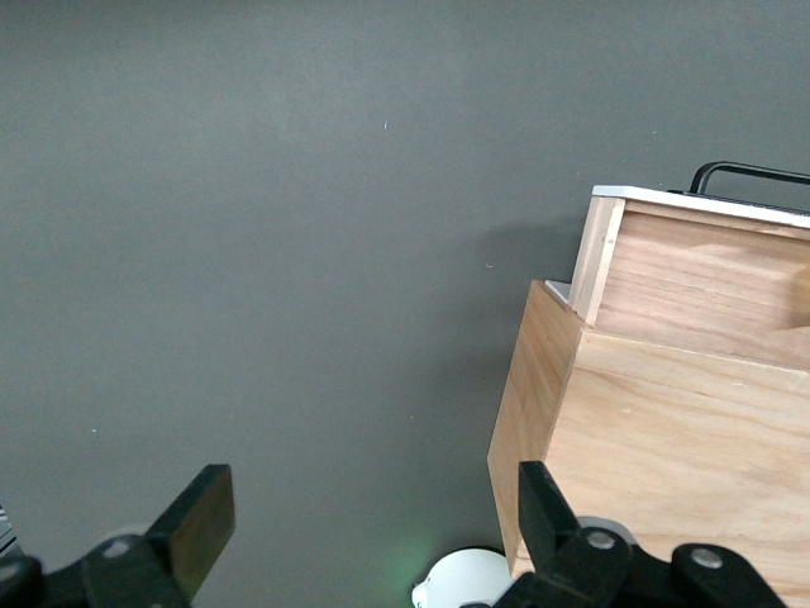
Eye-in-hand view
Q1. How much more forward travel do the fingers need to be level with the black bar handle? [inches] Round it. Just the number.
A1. 10

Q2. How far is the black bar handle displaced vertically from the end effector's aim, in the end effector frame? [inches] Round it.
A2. up: 6

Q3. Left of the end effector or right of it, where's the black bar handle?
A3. right

